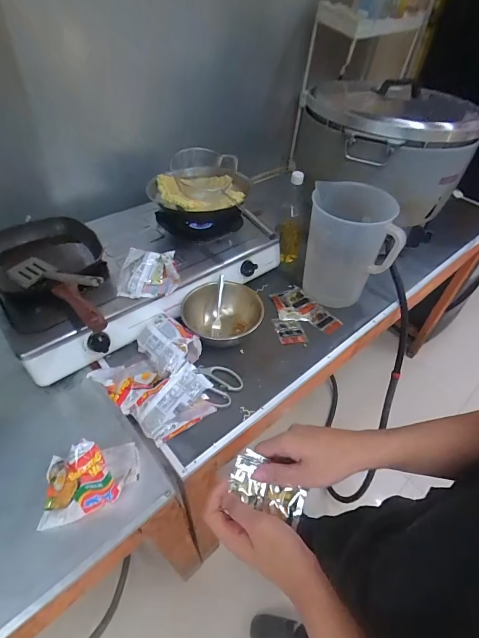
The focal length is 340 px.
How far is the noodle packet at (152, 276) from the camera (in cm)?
81.8
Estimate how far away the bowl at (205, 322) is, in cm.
83.6
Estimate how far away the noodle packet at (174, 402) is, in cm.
68.0
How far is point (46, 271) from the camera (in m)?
0.675
